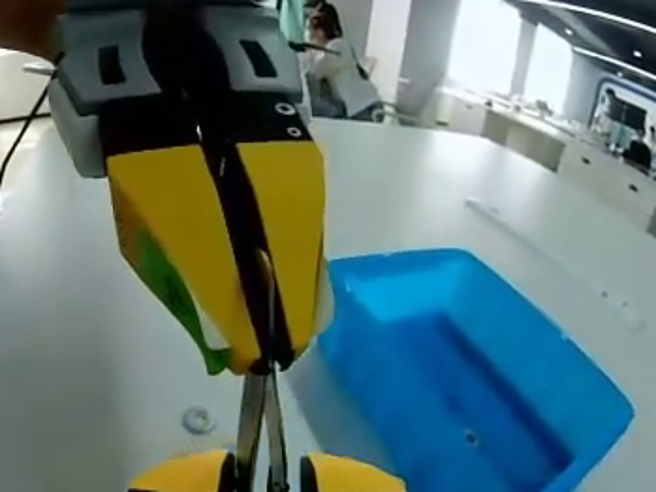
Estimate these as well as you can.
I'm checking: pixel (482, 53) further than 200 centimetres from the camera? Yes.
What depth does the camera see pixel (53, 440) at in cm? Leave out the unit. 13.5
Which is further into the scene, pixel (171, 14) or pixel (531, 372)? pixel (531, 372)
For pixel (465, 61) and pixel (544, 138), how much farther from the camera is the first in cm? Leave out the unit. 147.5
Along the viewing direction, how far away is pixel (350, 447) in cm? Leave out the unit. 17.5
